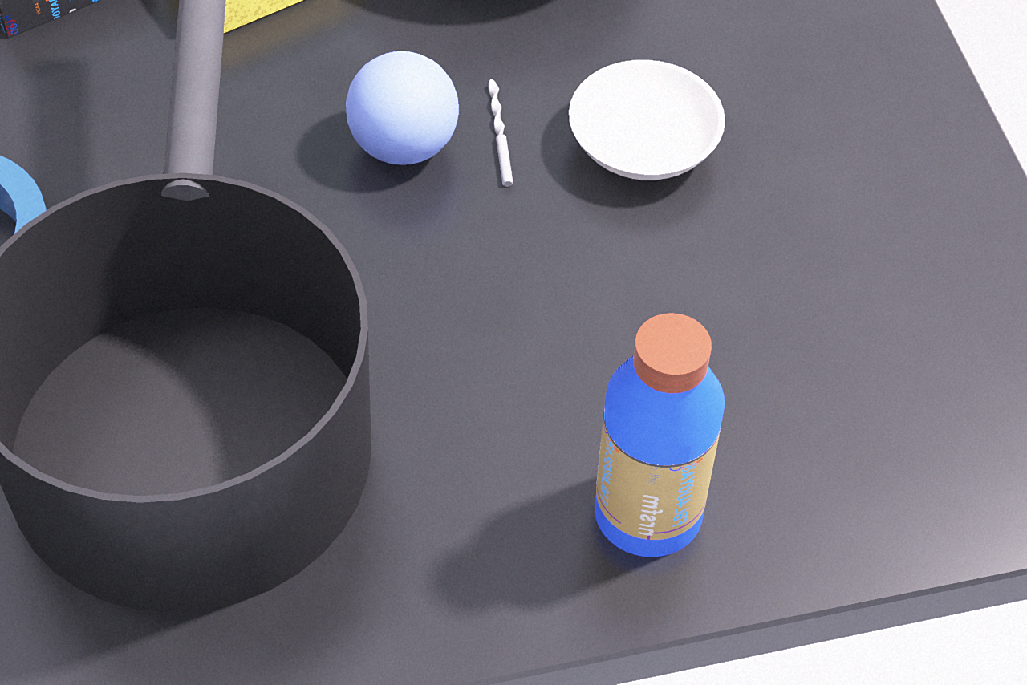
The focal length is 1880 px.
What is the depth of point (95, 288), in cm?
86.4
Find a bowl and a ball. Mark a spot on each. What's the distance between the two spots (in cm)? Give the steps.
Bowl: at (647, 119), depth ≈ 97.7 cm
Ball: at (402, 107), depth ≈ 91.7 cm
Difference in the image plane ≈ 12.4 cm
Depth difference = 97.7 − 91.7 = 6.0 cm
Total distance = √(difference in the image plane² + depth difference²) = √(12.4² + 6.0²) = 13.8 cm
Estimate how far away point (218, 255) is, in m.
0.867
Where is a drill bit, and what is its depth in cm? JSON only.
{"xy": [501, 136], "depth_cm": 96.6}
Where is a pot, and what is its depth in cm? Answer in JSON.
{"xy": [182, 372], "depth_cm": 87.6}
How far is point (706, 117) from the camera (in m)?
0.965
